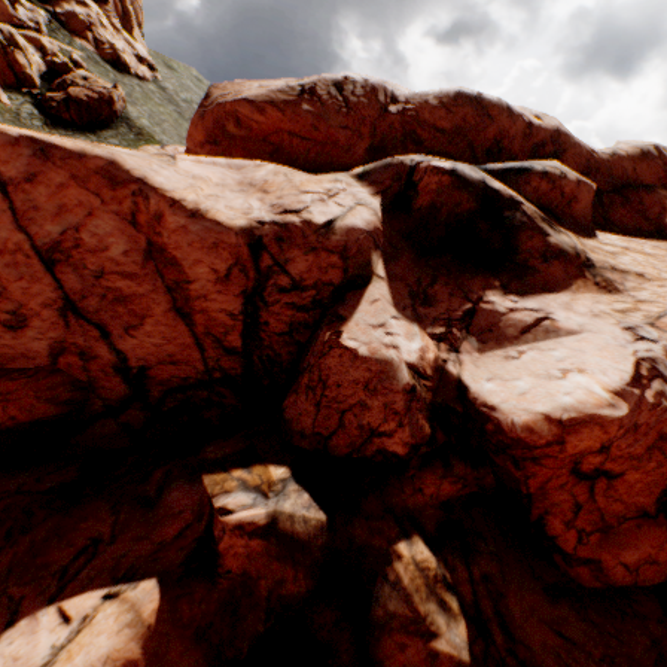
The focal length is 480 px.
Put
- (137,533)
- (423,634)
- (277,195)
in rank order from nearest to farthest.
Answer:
(423,634) < (137,533) < (277,195)

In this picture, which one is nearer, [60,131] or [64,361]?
[64,361]

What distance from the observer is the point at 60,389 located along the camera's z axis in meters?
17.9

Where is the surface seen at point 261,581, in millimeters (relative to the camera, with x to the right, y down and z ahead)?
(-1829, 6519, 12654)

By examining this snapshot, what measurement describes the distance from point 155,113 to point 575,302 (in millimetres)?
65909

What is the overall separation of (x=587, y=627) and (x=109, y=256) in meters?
19.2

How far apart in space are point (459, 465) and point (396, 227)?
10886 millimetres

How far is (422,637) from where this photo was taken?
1138 cm

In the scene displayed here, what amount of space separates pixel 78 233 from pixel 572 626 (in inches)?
789

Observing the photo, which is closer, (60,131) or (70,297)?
(70,297)

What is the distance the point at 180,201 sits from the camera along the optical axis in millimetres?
17582

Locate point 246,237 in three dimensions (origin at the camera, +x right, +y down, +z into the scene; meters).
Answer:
(-3.06, -3.50, 17.89)

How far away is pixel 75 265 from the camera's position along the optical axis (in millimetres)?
17841

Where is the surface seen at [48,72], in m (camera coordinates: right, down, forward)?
(-32.53, -30.25, 59.63)

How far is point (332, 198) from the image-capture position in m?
20.2

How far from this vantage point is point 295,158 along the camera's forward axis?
86.1ft

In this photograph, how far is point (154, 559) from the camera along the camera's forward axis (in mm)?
13488

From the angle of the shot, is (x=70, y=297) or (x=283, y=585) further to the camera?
(x=70, y=297)

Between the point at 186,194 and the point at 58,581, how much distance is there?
41.3 ft

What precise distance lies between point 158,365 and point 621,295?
18.4m

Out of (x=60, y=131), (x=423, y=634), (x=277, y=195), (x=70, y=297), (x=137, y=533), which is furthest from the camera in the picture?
(x=60, y=131)

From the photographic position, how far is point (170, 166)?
780 inches

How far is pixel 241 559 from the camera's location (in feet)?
41.6
